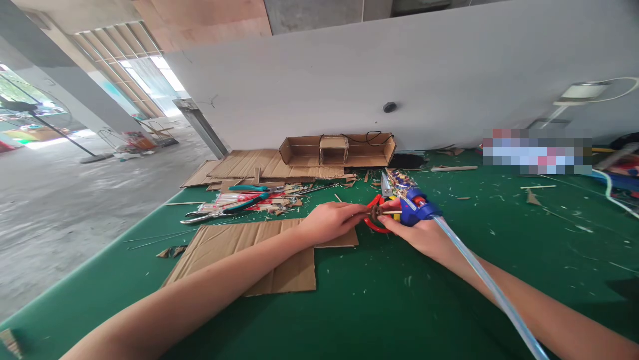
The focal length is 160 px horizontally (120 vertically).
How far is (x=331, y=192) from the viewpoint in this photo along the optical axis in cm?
41.5

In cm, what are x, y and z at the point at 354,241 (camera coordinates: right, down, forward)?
(6.5, 14.5, 28.0)

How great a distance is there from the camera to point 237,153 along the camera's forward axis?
1.961ft

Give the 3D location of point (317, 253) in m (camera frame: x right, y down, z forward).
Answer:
(0.000, 0.168, 0.272)

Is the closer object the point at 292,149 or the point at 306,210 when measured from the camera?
the point at 306,210

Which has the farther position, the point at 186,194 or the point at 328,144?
the point at 186,194

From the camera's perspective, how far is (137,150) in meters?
2.86

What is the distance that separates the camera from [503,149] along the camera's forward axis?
0.45m

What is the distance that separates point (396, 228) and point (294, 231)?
160mm

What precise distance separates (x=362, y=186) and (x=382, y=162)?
0.12 meters

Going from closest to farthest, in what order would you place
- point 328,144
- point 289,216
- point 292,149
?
point 289,216, point 328,144, point 292,149

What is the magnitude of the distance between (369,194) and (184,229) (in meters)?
0.44

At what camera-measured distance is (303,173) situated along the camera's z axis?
0.45m

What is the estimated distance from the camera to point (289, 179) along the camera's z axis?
0.46m

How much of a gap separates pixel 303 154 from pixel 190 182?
377 mm

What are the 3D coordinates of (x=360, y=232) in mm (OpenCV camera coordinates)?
(81, 133, 302)

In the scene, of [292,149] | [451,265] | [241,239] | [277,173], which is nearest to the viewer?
[451,265]

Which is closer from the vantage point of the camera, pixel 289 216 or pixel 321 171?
pixel 289 216

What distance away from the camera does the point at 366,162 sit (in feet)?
1.52

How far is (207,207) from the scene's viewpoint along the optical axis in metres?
0.40

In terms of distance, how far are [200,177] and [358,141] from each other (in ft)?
1.68

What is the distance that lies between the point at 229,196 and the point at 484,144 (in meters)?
0.80

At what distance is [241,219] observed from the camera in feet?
1.19
